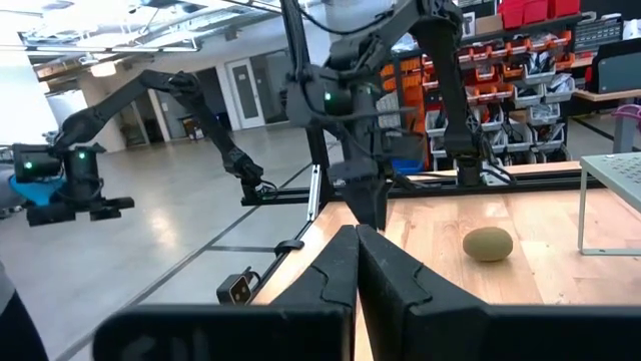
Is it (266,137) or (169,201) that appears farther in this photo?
(266,137)

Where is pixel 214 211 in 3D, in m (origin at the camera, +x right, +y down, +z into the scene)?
(-1.186, 0.327, 3.545)

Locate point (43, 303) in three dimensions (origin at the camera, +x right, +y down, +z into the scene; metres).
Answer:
(-2.063, 0.900, 2.356)

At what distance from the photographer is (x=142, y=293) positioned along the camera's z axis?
222.4 cm

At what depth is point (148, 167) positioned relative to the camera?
519.8 centimetres

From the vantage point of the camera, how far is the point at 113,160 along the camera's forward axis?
5226 mm

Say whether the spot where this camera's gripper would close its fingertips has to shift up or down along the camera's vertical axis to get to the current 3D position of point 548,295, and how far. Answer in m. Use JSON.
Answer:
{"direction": "down", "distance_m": 0.131}

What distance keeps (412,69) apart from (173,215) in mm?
2933

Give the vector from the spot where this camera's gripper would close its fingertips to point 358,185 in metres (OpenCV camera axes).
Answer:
(0.034, -0.014, 0.302)

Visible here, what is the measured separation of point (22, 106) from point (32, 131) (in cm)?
35.3

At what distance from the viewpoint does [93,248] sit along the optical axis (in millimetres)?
3179

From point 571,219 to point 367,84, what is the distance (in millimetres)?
456

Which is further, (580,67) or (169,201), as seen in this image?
(169,201)

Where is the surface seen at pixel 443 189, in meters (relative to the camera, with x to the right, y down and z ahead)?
(0.289, 0.018, 0.773)

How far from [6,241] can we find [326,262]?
5456 mm

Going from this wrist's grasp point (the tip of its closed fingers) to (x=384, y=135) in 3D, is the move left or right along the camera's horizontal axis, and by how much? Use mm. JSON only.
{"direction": "right", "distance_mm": 73}

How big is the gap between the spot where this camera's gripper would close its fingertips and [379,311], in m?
0.036

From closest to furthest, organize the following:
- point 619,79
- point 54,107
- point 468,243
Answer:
point 468,243 < point 619,79 < point 54,107

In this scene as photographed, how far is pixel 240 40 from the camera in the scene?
5244 mm

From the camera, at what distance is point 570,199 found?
2.103 feet

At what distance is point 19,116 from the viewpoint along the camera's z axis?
4.353 metres

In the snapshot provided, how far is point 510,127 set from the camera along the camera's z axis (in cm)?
218.5

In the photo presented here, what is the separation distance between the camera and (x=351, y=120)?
419 millimetres

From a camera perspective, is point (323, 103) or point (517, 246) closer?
point (323, 103)

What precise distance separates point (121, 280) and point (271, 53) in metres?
4.041

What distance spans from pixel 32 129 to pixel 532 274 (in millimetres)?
5995

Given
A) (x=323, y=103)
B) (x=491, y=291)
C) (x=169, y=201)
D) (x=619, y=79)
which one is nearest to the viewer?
(x=323, y=103)
